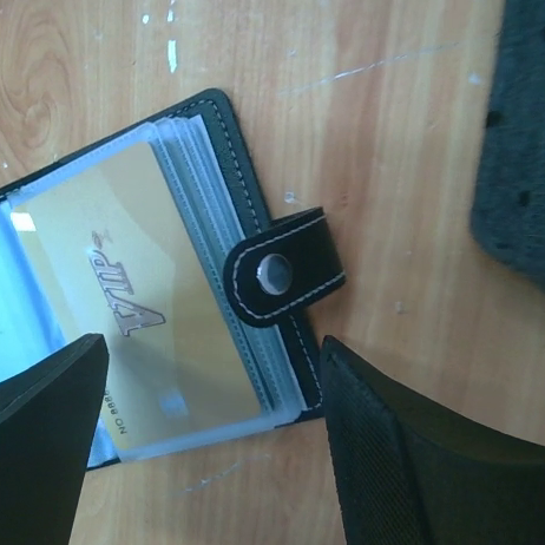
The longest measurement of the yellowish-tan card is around 9 centimeters.
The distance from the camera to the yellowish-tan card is 15 centimeters.
